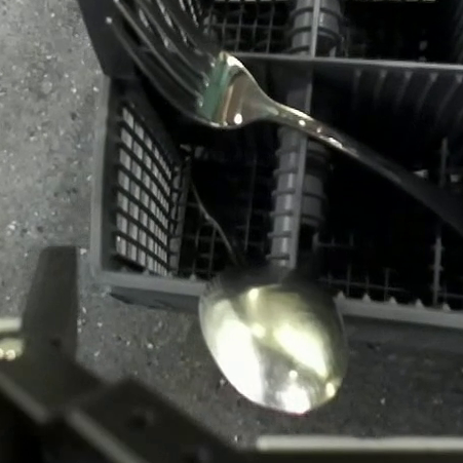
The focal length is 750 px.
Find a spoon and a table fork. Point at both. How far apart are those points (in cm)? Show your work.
Spoon: at (278, 346), depth: about 19.5 cm
Table fork: at (239, 97), depth: about 22.2 cm
Gap in the image plane: about 6.8 cm
Depth gap = 22.2 - 19.5 = 2.7 cm
Straight-line distance = sqrt(gap in the image plane^2 + depth gap^2) = sqrt(6.8^2 + 2.7^2) = 7.3 cm
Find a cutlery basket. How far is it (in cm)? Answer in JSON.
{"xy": [428, 87], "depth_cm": 23.1}
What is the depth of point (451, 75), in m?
0.221
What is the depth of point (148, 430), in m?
0.089
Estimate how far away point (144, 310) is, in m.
0.344
